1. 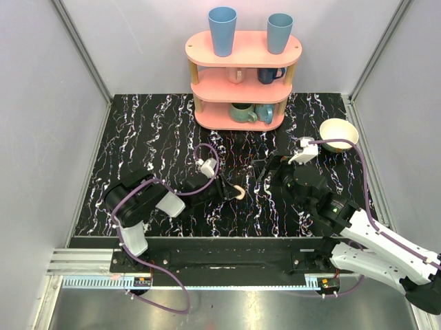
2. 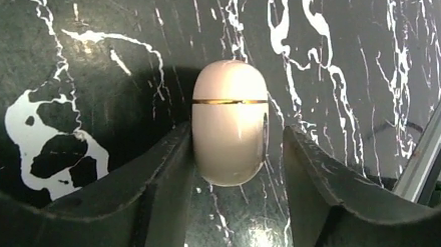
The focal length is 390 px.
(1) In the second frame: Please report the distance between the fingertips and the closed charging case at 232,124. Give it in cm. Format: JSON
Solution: {"estimate_cm": 2.5}
